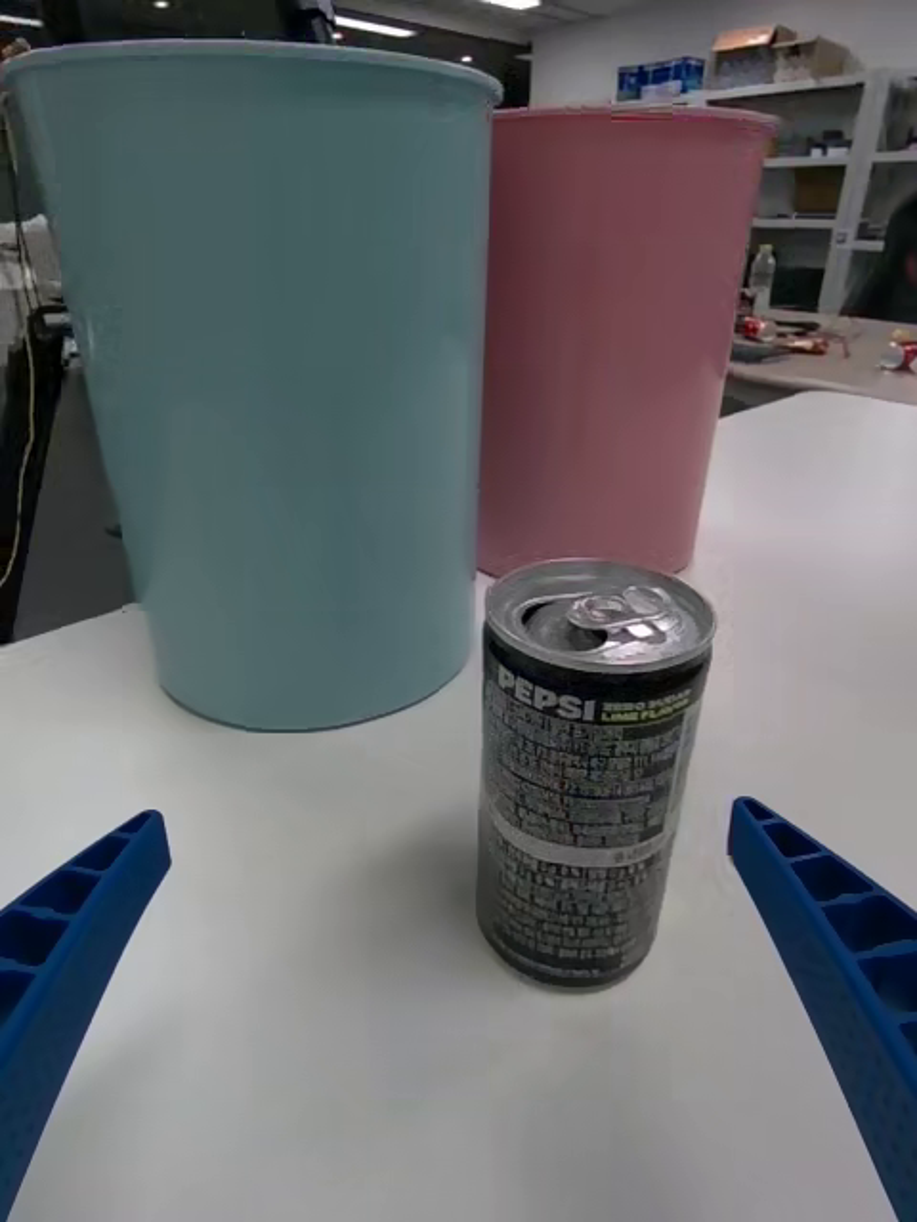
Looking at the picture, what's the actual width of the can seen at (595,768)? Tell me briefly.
In reality, the can seen at (595,768) is 47 mm wide.
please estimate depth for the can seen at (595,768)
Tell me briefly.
From the viewpoint of this photo, the can seen at (595,768) is 162 mm away.
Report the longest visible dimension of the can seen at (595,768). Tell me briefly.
Tip to tip, the can seen at (595,768) measures about 112 mm.
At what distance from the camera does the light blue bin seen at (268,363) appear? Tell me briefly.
Looking through the camera, the light blue bin seen at (268,363) is about 229 mm away.
